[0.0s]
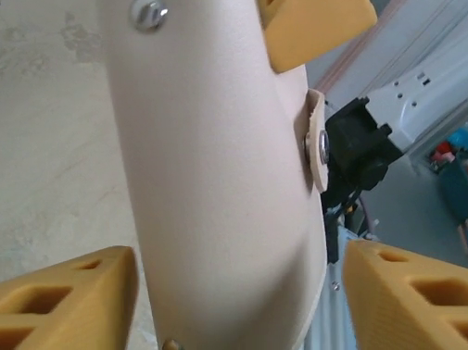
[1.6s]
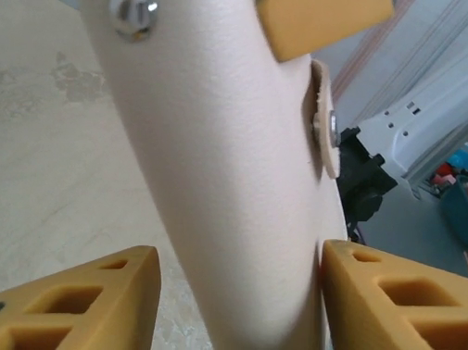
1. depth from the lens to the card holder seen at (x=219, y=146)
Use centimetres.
Approx. 5.9 cm.
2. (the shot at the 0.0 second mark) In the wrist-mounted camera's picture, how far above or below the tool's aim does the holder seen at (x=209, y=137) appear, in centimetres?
3.9 cm up.
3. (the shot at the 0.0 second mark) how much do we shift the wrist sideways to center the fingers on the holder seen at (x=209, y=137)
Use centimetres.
0.5 cm to the left.
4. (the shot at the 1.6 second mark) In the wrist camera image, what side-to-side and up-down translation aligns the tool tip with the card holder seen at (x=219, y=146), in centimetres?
0.3 cm to the left, 4.3 cm up.
